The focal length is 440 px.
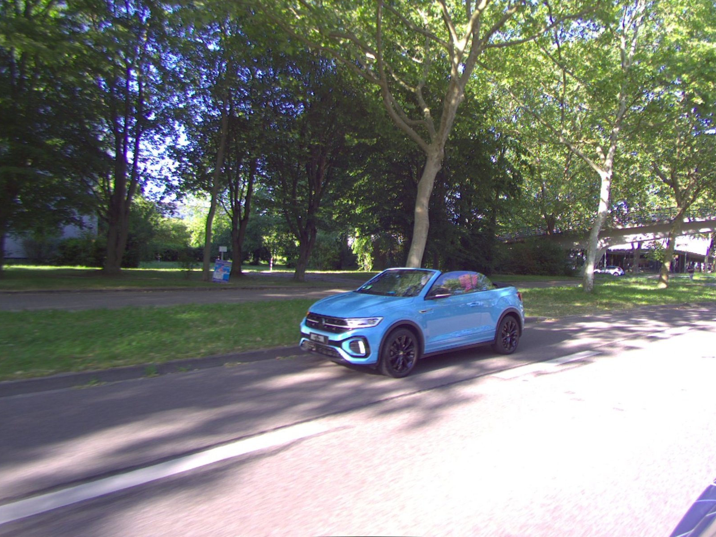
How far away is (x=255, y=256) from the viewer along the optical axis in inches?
2087

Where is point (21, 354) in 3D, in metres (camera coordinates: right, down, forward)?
(-4.50, 1.11, 6.07)

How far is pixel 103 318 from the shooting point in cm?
852

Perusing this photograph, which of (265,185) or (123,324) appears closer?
(123,324)

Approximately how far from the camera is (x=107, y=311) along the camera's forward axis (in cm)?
894

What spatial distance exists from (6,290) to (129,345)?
780 cm

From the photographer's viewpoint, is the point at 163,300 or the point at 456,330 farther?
the point at 163,300

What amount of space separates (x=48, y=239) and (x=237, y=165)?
42.6 feet

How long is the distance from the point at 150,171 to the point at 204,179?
13.6 ft

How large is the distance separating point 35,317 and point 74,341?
77.6 inches

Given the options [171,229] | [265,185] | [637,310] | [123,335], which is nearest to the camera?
[123,335]

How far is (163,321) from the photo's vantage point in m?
8.28

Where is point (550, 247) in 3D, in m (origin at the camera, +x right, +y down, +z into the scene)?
(16.88, -1.74, 38.47)

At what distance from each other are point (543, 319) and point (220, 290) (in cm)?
1011

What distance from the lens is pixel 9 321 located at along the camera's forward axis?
305 inches

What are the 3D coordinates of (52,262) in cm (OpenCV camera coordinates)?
(-1773, -34, 2622)

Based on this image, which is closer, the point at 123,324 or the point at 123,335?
the point at 123,335

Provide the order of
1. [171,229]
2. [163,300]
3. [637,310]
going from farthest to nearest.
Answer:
[171,229] → [637,310] → [163,300]

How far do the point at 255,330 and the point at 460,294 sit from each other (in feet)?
12.1

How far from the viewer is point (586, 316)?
13.3m

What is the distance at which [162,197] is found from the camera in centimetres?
2169

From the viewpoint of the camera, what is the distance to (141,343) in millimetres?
6779

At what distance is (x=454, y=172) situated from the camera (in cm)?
2753
